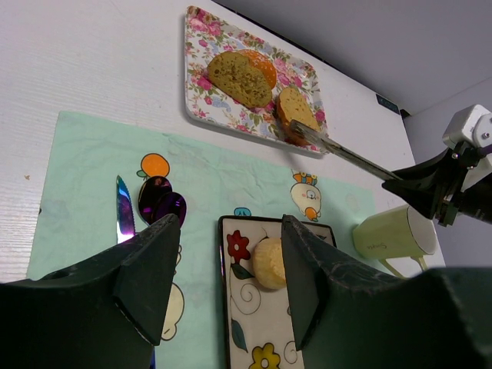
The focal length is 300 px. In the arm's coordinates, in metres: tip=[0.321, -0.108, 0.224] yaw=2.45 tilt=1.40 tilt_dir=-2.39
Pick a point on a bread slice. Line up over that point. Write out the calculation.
Bread slice: pixel (231, 73)
Where the gripper would land: (116, 280)
Offset right in the image ~ 0.097 m
Offset up in the image ~ 0.302 m
Image right, in the arm's axes = (cos(yaw), sin(yaw)) = (cos(2.45), sin(2.45)) = (-0.770, 0.638)
Image up, in the arm's axes = (-sin(yaw), cos(yaw)) = (-0.638, -0.770)
Move = offset right * image right + offset up * image up = 0.097 * (-0.770, 0.638) + 0.302 * (-0.638, -0.770) = (-0.267, -0.171) m
New position = tip + move = (0.321, -0.108) + (-0.267, -0.171) = (0.054, -0.279) m
Distance to move = sqrt((-0.267)**2 + (-0.171)**2) = 0.317 m
Already lined up (within 0.02 m)? 0.317 >= 0.02, so no
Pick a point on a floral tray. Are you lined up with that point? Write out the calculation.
Floral tray: pixel (211, 36)
Where the gripper would land: (116, 280)
Offset right in the image ~ 0.072 m
Offset up in the image ~ 0.398 m
Image right, in the arm's axes = (cos(yaw), sin(yaw)) = (cos(2.45), sin(2.45)) = (-0.770, 0.638)
Image up, in the arm's axes = (-sin(yaw), cos(yaw)) = (-0.638, -0.770)
Move = offset right * image right + offset up * image up = 0.072 * (-0.770, 0.638) + 0.398 * (-0.638, -0.770) = (-0.309, -0.261) m
New position = tip + move = (0.321, -0.108) + (-0.309, -0.261) = (0.012, -0.369) m
Distance to move = sqrt((-0.309)**2 + (-0.261)**2) = 0.404 m
Lined up (within 0.02 m)? 0.404 >= 0.02, so no
